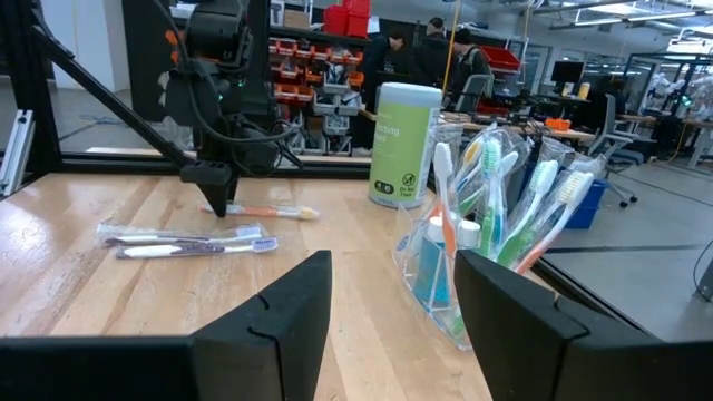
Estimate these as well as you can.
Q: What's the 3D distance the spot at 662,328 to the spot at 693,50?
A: 4.7 m.
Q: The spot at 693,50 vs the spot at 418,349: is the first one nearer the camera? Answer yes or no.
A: No.
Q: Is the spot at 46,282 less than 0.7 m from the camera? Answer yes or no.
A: Yes.
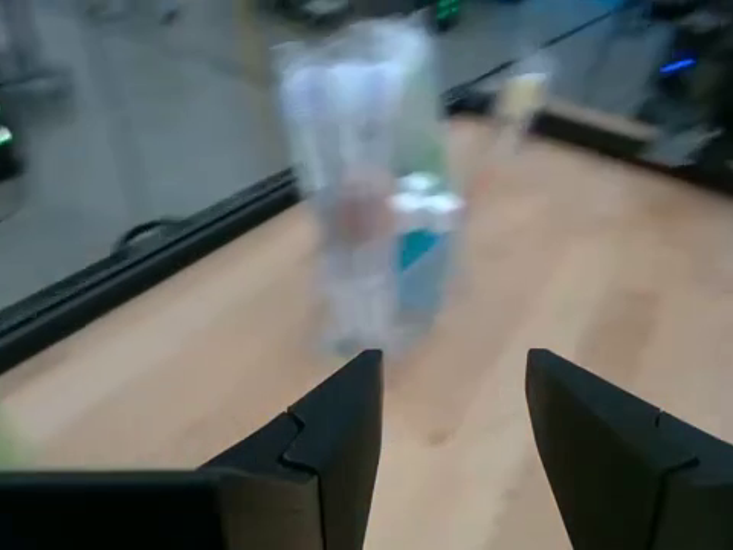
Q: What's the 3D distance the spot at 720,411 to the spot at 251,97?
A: 3.1 m.
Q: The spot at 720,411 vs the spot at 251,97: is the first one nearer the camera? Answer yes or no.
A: Yes.
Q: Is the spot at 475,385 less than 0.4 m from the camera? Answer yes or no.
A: Yes.
